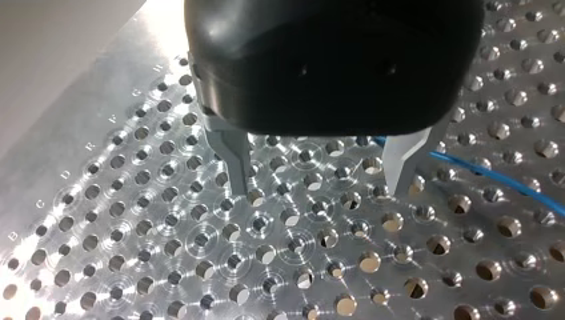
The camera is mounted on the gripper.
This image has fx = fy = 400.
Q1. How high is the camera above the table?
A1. roughly 17.2 centimetres

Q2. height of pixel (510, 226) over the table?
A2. roughly 0.0 centimetres

